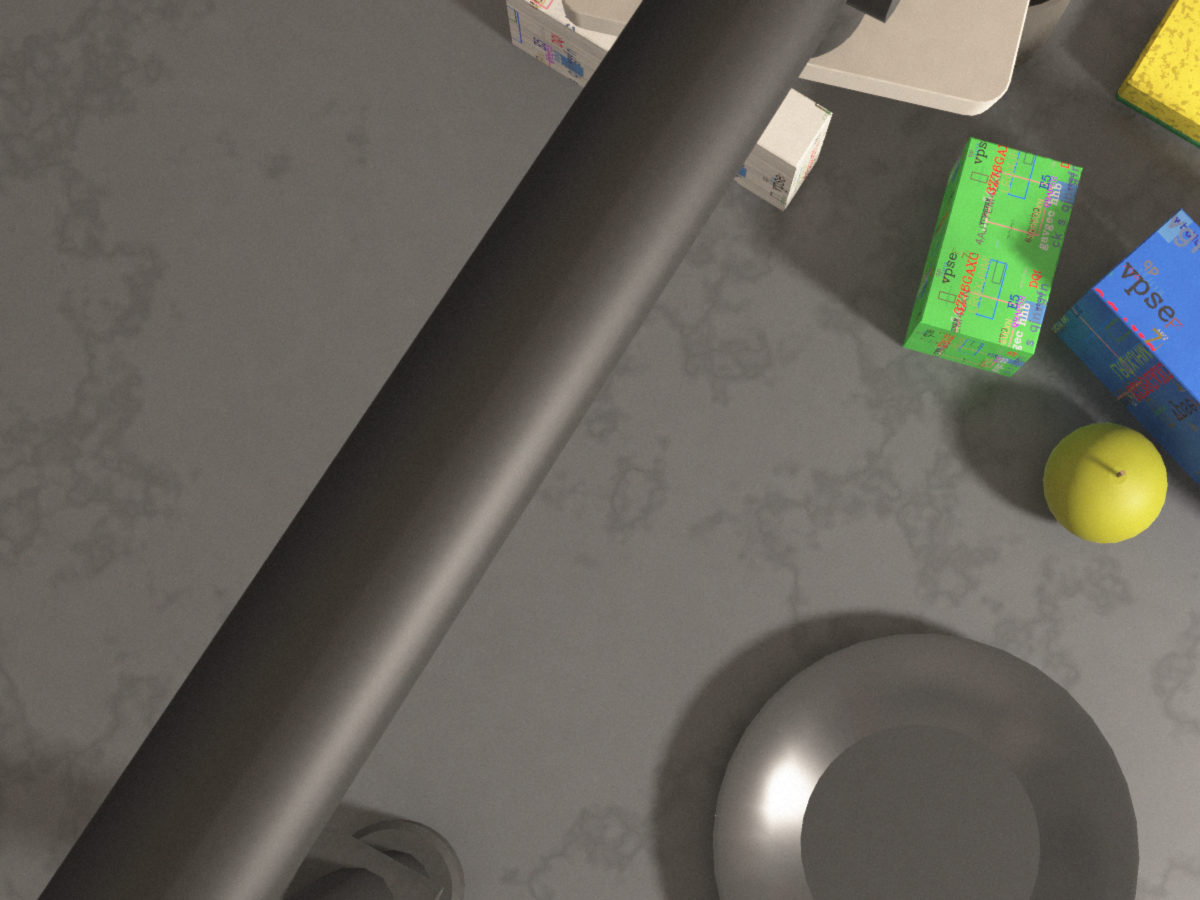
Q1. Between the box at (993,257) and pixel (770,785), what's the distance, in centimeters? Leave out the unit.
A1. 30

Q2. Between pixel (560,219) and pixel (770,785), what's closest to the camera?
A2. pixel (560,219)

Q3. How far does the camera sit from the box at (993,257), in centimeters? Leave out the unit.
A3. 105

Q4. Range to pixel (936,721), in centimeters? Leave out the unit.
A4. 108

